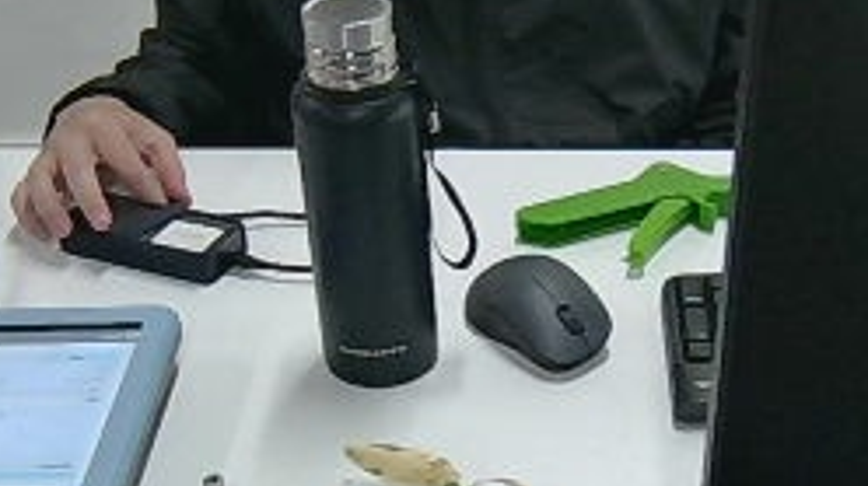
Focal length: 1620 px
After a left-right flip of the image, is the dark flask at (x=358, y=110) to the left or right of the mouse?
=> right
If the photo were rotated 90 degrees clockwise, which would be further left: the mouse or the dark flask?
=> the mouse
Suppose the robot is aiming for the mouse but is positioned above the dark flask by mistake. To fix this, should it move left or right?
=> right
